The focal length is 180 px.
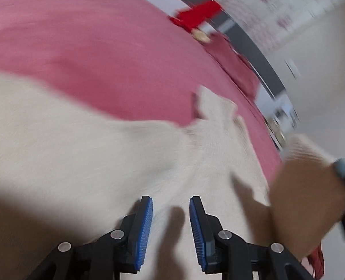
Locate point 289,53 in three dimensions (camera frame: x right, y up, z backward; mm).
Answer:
(1292, 985, -1478)

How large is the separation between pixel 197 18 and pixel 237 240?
1616mm

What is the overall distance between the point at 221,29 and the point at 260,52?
18.24 inches

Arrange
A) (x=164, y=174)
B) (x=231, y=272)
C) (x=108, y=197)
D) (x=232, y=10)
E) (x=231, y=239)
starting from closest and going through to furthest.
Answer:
(x=231, y=272)
(x=231, y=239)
(x=108, y=197)
(x=164, y=174)
(x=232, y=10)

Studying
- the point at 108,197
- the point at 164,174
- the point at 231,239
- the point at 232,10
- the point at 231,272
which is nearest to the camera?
the point at 231,272

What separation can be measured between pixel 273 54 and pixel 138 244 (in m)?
2.068

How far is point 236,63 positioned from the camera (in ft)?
4.524

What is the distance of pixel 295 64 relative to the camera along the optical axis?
5.039 ft

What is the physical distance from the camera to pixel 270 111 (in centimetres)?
187.2

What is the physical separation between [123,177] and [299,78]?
2.291m

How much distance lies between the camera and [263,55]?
1527 millimetres

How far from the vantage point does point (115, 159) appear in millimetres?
121

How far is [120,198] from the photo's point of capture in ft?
0.354

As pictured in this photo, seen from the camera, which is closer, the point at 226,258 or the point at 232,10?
the point at 226,258

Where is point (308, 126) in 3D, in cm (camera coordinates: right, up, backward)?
(166.2, 19.9, -171.1)

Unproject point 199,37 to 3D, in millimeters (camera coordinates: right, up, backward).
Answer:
(223, 844, -1266)

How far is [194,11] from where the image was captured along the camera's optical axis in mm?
1217

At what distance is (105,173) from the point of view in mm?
109

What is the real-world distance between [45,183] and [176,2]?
168.3cm

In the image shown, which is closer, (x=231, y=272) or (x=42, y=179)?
(x=231, y=272)

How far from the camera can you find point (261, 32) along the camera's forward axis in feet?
4.553

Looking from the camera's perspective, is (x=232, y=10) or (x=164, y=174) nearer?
(x=164, y=174)
